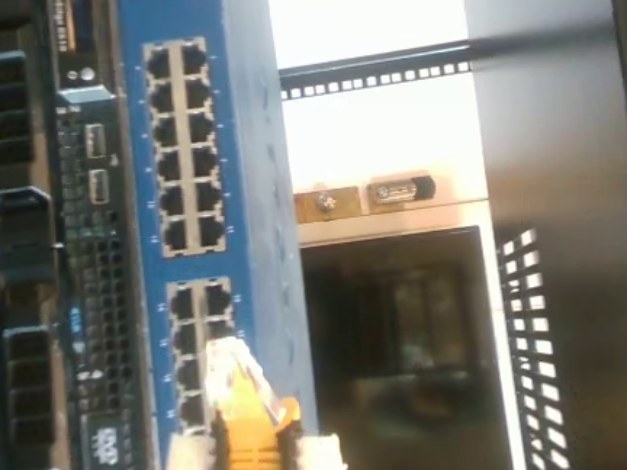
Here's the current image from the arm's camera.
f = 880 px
- What's the range from the camera to the surface at (504, 235) in inches?
- 29.2 inches
- Q: distance between the port at (214, 298) and the surface at (103, 86) in inches?
- 3.7 inches
- Checking: how far is the surface at (140, 360) from my camera right now in inches?
- 13.4 inches
- Tell me the distance from the viewpoint to the port at (214, 298). In inches, please.
- 13.8 inches
